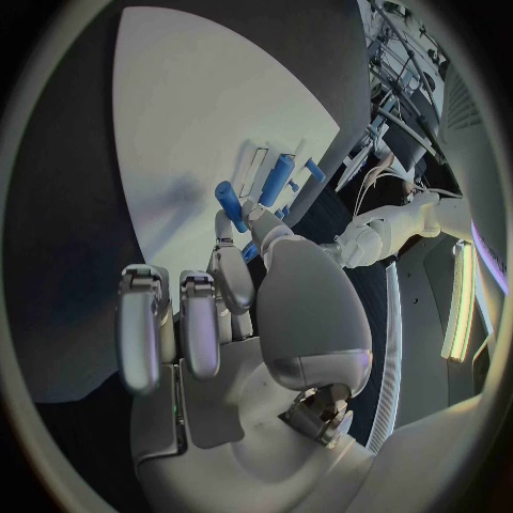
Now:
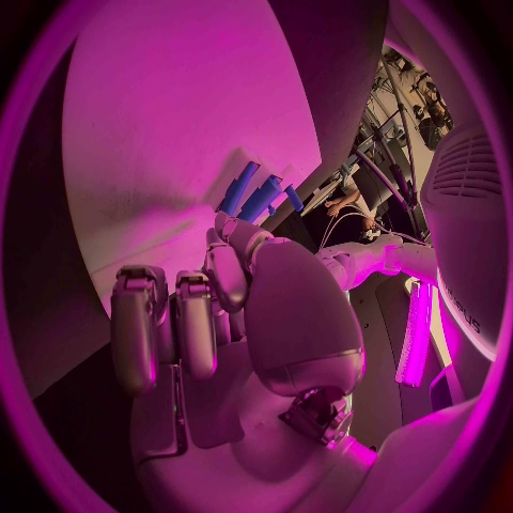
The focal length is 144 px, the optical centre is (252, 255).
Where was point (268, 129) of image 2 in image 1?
[269, 117]
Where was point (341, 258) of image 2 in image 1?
[375, 224]
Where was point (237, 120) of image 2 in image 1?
[239, 119]
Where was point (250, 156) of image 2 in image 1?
[258, 143]
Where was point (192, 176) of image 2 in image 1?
[214, 172]
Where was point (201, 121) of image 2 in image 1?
[210, 131]
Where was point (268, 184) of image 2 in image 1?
[281, 163]
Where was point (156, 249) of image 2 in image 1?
[195, 237]
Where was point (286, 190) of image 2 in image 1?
[307, 165]
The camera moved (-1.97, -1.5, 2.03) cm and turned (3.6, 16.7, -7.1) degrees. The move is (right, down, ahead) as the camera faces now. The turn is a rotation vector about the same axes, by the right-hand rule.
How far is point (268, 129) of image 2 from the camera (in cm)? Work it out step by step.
Match in image 1: (269, 117)
Lens distortion: too large to triangulate
Depth ≈ 10.7 cm
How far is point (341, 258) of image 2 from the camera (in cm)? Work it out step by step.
Match in image 1: (375, 224)
Lens distortion: too large to triangulate
Depth ≈ 35.5 cm
